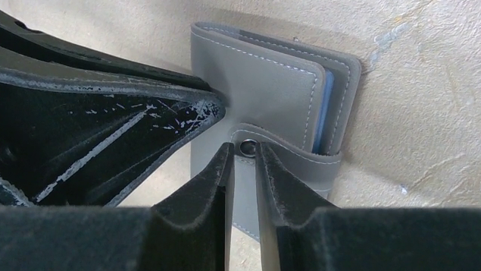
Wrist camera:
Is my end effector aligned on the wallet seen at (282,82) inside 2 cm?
no
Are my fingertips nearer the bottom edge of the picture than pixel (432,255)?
no
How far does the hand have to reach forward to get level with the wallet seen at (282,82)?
11 mm
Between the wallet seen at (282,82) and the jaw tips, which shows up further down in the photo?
the jaw tips
